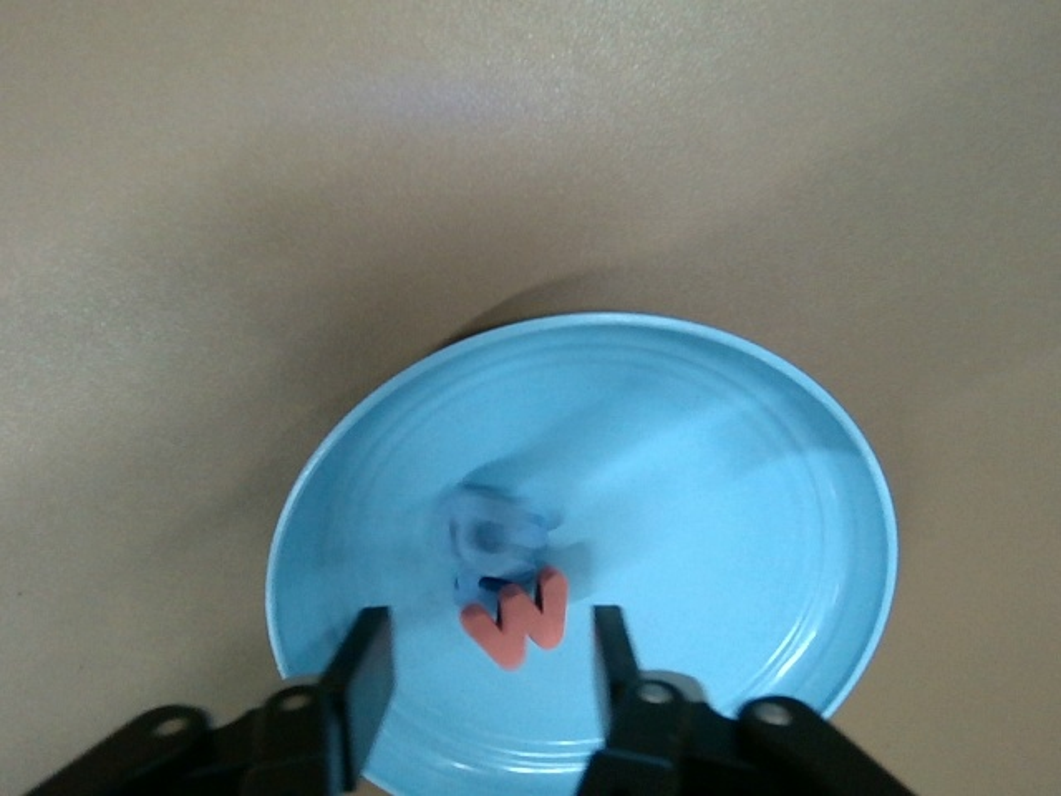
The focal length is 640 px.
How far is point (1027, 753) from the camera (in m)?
0.275
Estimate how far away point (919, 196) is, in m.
0.185
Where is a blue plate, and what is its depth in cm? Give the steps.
Pixel: (713, 490)
Endpoints: (270, 639), (874, 458)
Size in pixels = sqrt((874 - 270)^2 + (639 - 458)^2) = 631 px
Physical size ≈ 18.8 cm
Depth = focal length * physical size / size in pixels = 640 * 18.8 / 631 = 19.1 cm
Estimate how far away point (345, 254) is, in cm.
18.1
